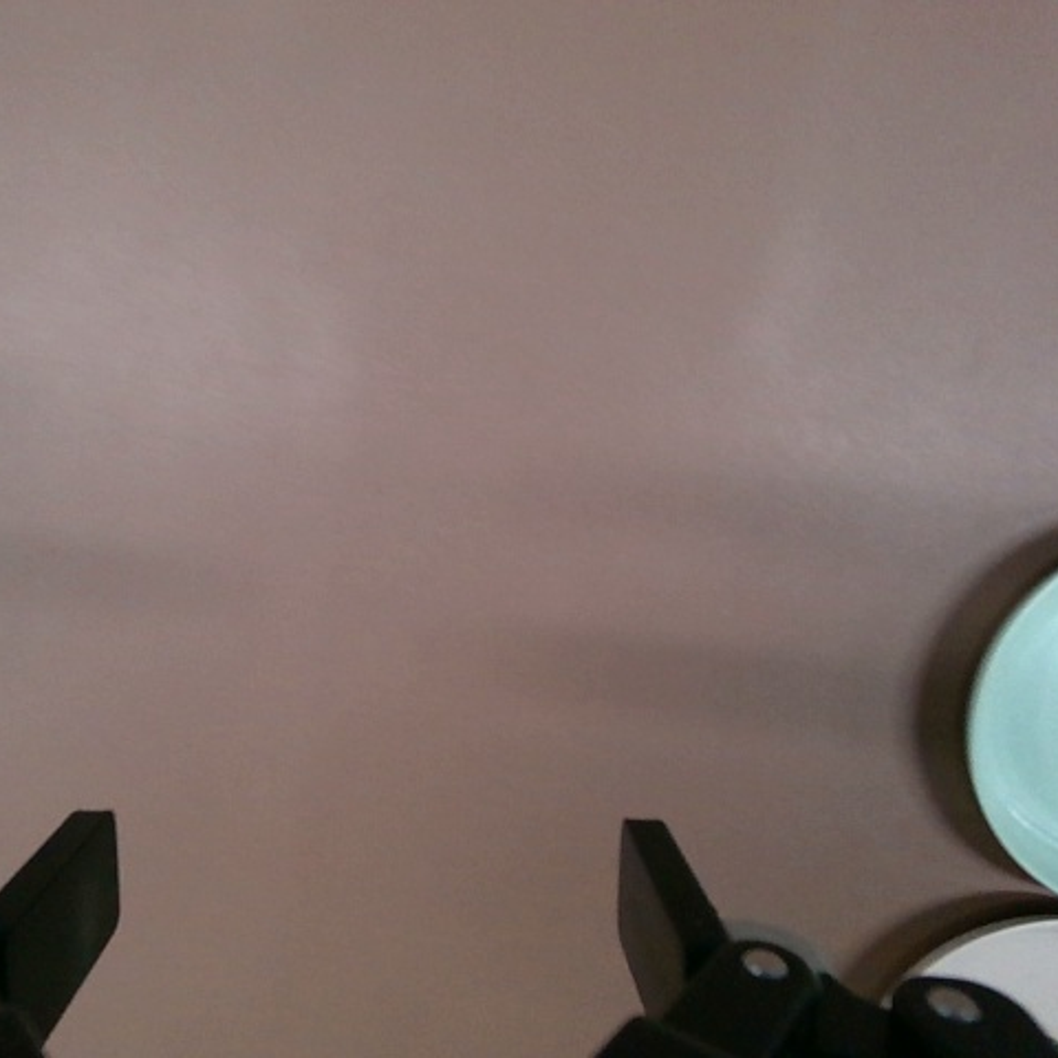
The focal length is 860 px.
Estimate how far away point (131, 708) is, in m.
0.445
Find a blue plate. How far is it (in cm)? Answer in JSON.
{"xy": [1045, 706], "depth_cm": 41.4}
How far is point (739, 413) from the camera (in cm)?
40.9
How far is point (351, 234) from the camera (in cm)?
40.7
